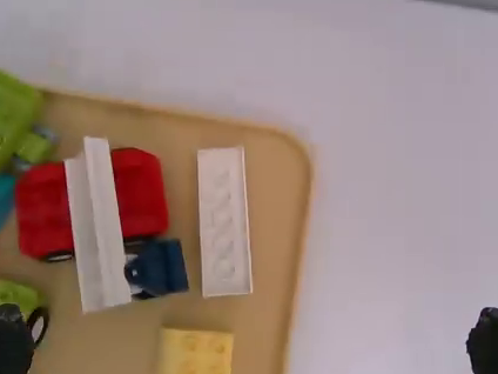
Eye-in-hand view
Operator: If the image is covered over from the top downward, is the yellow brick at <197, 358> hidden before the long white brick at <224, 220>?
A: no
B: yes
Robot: A
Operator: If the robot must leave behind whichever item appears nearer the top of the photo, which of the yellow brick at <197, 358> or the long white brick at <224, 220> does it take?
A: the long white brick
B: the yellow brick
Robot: B
